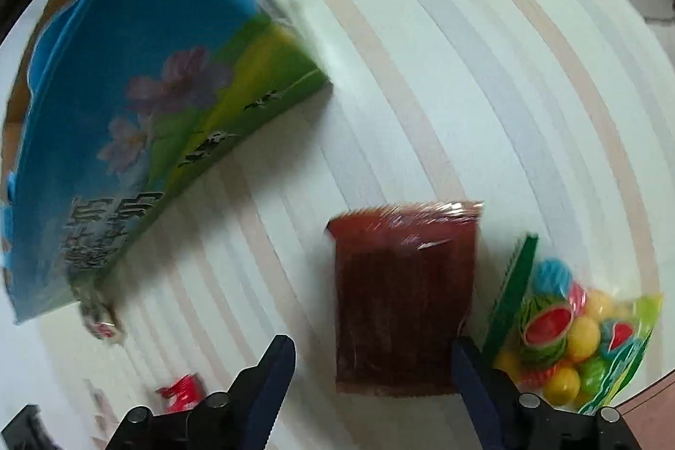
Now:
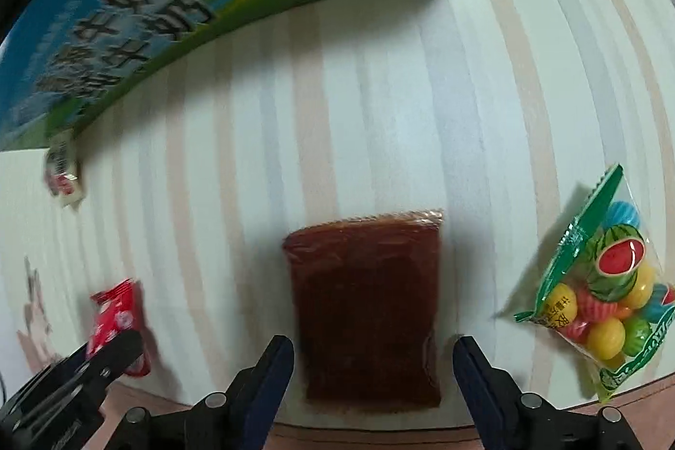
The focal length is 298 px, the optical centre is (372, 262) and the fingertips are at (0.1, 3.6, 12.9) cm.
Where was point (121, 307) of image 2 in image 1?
[187, 399]
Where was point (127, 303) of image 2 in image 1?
[191, 395]
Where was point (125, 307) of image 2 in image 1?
[191, 399]
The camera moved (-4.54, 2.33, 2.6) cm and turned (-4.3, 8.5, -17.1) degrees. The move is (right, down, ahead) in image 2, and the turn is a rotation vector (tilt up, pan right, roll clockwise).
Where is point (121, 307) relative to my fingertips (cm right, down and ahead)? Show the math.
In image 1: (187, 399)
Lens distortion: too large to triangulate
Estimated depth ~ 12.4 cm
Right of the camera ~ -14.5 cm
Down from the camera ~ 2.6 cm
From the fingertips = (right, down, depth) - fingertips = (-14.5, 2.6, 12.4) - (0.1, 3.6, 12.9) = (-14.6, -1.0, -0.5) cm
Between the fingers? no
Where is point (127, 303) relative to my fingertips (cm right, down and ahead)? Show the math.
In image 1: (191, 395)
Lens distortion: too large to triangulate
Estimated depth ~ 12.7 cm
Right of the camera ~ -14.2 cm
Down from the camera ~ 2.4 cm
From the fingertips = (right, down, depth) - fingertips = (-14.2, 2.4, 12.7) - (0.1, 3.6, 12.9) = (-14.3, -1.2, -0.2) cm
Between the fingers? no
